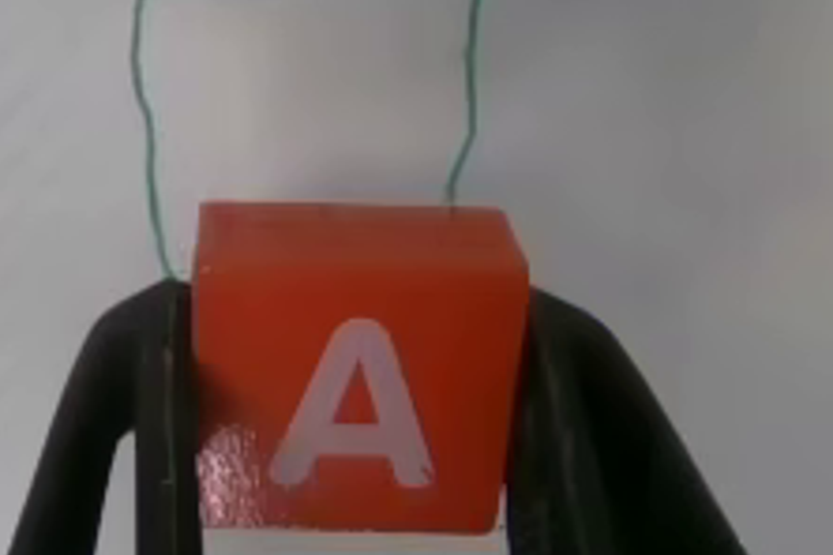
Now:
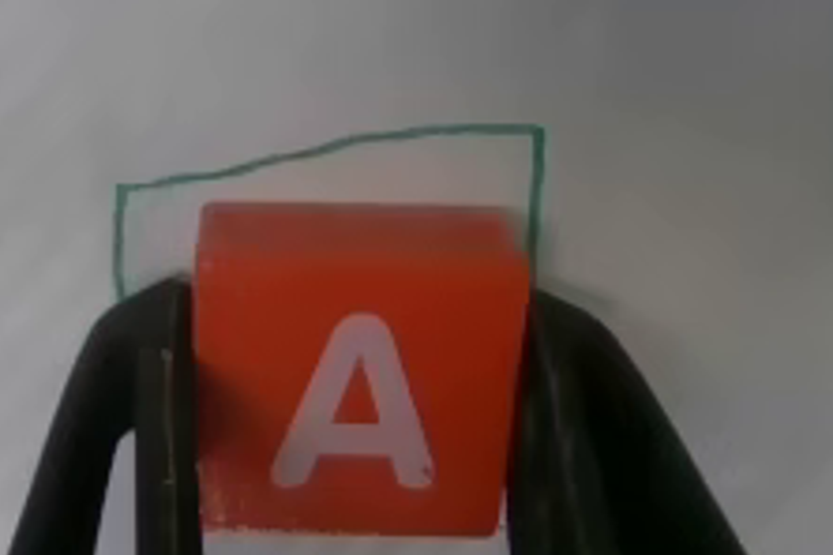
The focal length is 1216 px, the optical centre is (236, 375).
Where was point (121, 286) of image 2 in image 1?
[137, 71]
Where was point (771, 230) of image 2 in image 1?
[661, 46]
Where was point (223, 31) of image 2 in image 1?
out of view
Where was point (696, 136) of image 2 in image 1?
out of view
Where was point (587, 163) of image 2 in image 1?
out of view
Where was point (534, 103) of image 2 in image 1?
out of view
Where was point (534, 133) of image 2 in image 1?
out of view
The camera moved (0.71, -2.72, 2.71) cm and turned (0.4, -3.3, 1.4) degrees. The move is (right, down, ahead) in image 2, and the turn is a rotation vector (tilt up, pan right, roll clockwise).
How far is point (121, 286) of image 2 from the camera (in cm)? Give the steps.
Match in image 1: (137, 71)
Lens distortion: small
With the camera's turn undone = (137, 71) rotated by (-0.4, 3.3, -1.4) degrees = (200, 83)
Parallax in y = 83 − 286 = -203 px
Pixels from centre = 83 − 375 = -292 px
Depth = (focal length × move down − pixels from centre × move ahead) ÷ parallax = (1216 × (-2.72) − (-292) × 2.71) ÷ (-203) = (-3307.52 − (-791.32)) ÷ (-203) = -2516.2 ÷ (-203) = 12.4 cm
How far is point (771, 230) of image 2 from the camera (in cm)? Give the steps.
Match in image 1: (661, 46)
Lens distortion: small
With the camera's turn undone = (661, 46) rotated by (-0.4, 3.3, -1.4) degrees = (732, 37)
Parallax in y = 37 − 230 = -193 px
Pixels from centre = 37 − 375 = -338 px
Depth = (focal length × move down − pixels from centre × move ahead) ÷ parallax = (1216 × (-2.72) − (-338) × 2.71) ÷ (-193) = (-3307.52 − (-915.98)) ÷ (-193) = -2391.54 ÷ (-193) = 12.4 cm
